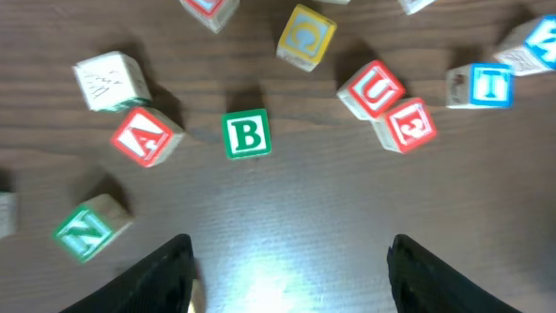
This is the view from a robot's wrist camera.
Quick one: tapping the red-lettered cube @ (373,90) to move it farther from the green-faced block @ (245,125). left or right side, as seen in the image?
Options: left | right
left
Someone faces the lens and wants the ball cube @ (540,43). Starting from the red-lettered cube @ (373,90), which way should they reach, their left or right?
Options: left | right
left
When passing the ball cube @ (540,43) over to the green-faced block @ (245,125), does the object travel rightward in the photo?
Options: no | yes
no
